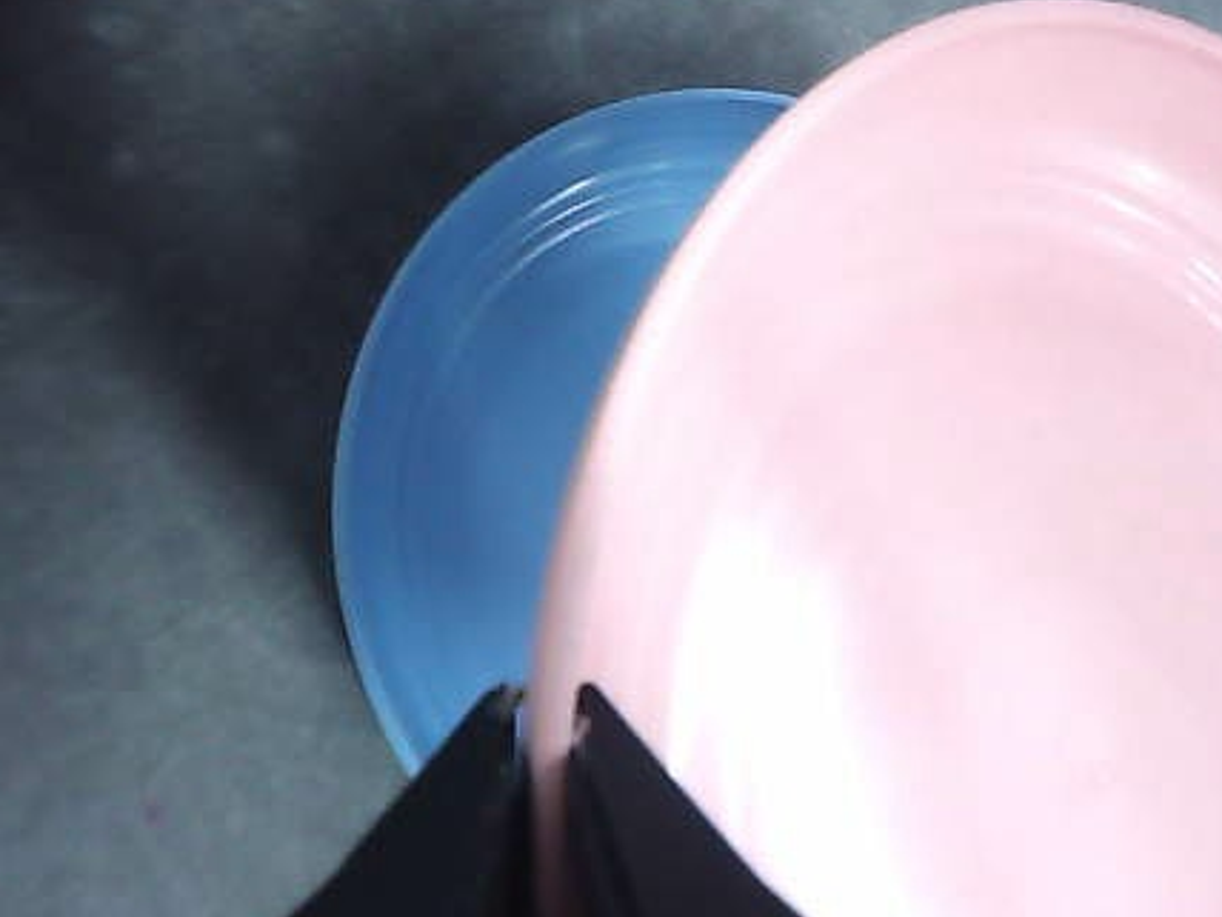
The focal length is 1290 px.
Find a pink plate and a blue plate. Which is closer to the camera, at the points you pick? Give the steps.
Pink plate: at (995, 552), depth: about 19.3 cm
Blue plate: at (506, 315), depth: about 29.1 cm
Comparison: 19.3 < 29.1
Answer: pink plate
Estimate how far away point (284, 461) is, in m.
0.289
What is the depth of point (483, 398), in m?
0.290
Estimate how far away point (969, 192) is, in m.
0.193
